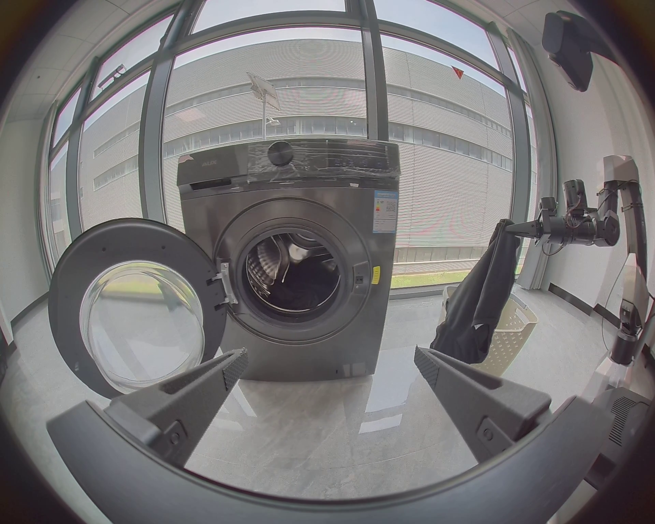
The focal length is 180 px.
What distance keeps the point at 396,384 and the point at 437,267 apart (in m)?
0.982

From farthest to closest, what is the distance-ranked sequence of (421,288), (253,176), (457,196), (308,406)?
(421,288) > (457,196) > (308,406) > (253,176)

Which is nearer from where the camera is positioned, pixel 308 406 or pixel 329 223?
pixel 329 223

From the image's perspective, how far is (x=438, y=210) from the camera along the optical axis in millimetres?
1075

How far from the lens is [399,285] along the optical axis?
128.9 centimetres

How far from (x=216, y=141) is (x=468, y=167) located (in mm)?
1726

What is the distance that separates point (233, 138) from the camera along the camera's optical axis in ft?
2.832

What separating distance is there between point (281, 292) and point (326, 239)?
0.331 meters

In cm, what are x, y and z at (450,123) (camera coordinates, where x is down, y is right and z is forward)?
(-96.3, 86.0, 86.7)

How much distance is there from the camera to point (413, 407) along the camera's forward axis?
0.501 m

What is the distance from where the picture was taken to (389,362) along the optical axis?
722mm

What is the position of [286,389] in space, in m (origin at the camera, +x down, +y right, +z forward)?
(0.508, -0.160, 0.605)

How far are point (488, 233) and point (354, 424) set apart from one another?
5.493 ft

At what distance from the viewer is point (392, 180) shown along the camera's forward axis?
0.408m

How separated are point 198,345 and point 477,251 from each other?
1.851 meters

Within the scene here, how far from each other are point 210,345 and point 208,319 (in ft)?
0.255

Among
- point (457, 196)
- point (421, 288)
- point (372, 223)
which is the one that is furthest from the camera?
point (421, 288)

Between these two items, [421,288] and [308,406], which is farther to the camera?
[421,288]

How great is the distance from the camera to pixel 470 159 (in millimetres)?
968

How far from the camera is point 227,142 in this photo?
866mm

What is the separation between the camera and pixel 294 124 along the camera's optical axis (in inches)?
33.97

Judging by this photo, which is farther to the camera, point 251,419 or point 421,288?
point 421,288

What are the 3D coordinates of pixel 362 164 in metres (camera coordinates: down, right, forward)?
(-0.232, 0.085, 0.386)
